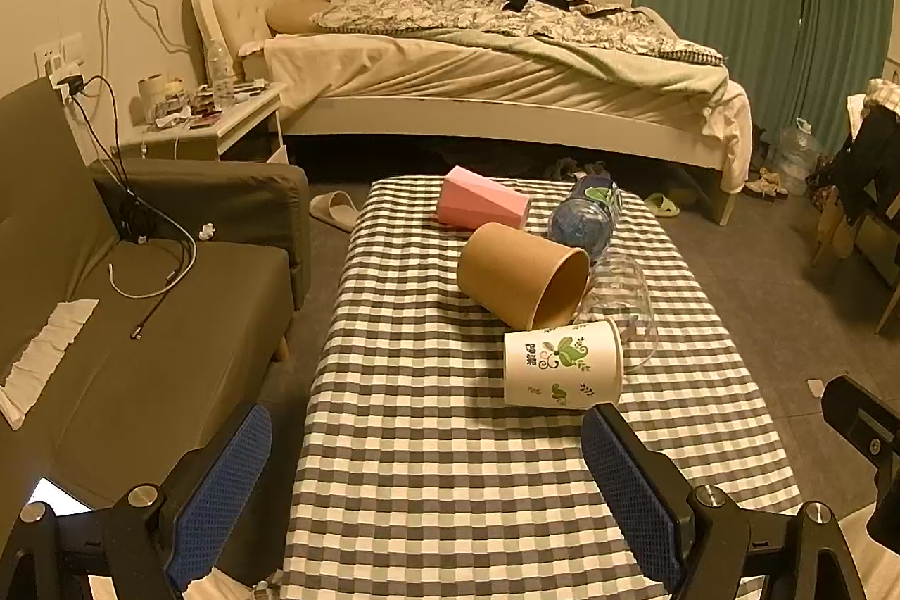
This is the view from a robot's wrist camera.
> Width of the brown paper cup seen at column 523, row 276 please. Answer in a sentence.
Side to side, the width of the brown paper cup seen at column 523, row 276 is about 7.6 cm.
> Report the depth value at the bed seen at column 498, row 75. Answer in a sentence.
The distance between the lens and the bed seen at column 498, row 75 is 130.7 cm.
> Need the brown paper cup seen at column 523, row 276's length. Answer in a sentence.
The real-world length of the brown paper cup seen at column 523, row 276 comes to approximately 11.2 cm.
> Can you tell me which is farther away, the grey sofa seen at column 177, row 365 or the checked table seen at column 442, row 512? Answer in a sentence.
In this photo, of the grey sofa seen at column 177, row 365 and the checked table seen at column 442, row 512, the more distant one is the grey sofa.
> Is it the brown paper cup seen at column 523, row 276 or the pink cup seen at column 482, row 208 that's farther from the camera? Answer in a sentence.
Between the pink cup seen at column 482, row 208 and the brown paper cup seen at column 523, row 276, the one that lies farther from the camera is the pink cup.
